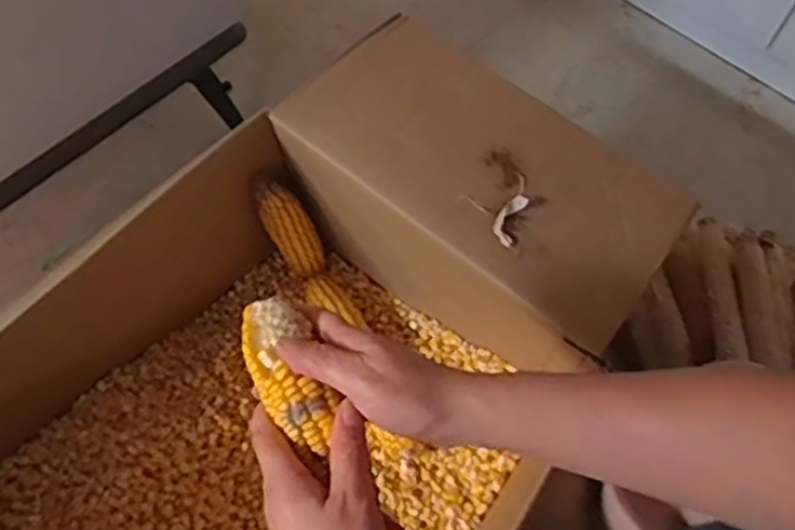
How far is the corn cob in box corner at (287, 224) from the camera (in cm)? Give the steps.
Edges: (262, 183), (317, 274)
Physical span ≈ 12.5 cm
Apparent span = sqrt((317 - 262)^2 + (274 - 183)^2) = 106 px
Focal length ≈ 730 px
Depth = focal length * physical span / apparent span = 730 * 12.5 / 106 = 86.1 cm
